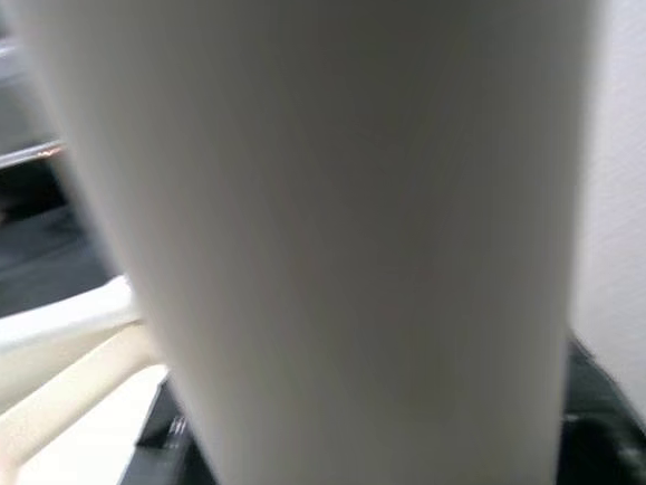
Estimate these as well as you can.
1. Distance of the spot at (306, 238) from the lens? I need it in meters.
Roughly 0.05 m.
2. From the spot at (306, 238), how far is the spot at (366, 69)? I need it in meters.
Looks like 0.02 m.
3. Quick one: depth of the spot at (302, 289)? I need it in meters.
About 0.05 m from the camera.
4. Please give distance of the spot at (526, 53) from the spot at (219, 19). I need it in meters.
That's roughly 0.03 m.
5. Estimate depth: the spot at (208, 89). I need it in meters.
About 0.04 m.
6. The spot at (208, 89) to the spot at (302, 289), how far? I need it in meters.
It's about 0.02 m.
